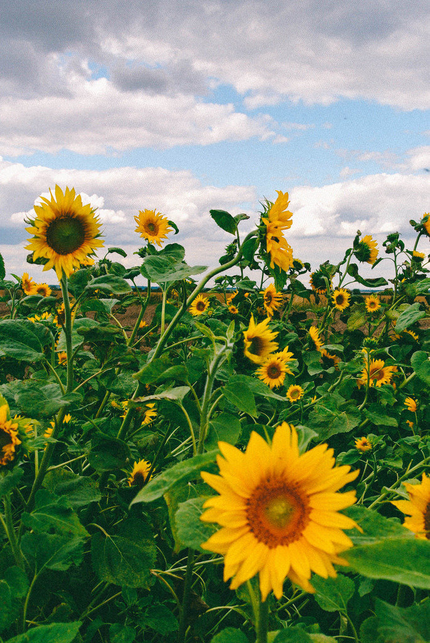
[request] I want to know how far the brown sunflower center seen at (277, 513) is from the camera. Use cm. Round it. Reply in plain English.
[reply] The z-distance from the camera to the brown sunflower center seen at (277, 513) is 66 cm.
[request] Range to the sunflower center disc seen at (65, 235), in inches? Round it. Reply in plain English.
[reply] The distance from the camera to the sunflower center disc seen at (65, 235) is 48 in.
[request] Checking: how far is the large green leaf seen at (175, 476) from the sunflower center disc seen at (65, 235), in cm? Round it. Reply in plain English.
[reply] A straight line from the large green leaf seen at (175, 476) to the sunflower center disc seen at (65, 235) would be 74 cm long.
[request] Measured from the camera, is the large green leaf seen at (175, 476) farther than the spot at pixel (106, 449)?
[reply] No
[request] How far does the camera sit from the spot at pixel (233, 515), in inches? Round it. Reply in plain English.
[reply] From where the picture was taken, the spot at pixel (233, 515) is about 25 in away.
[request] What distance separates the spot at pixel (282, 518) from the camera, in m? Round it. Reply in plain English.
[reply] The distance from the camera to the spot at pixel (282, 518) is 0.66 m.
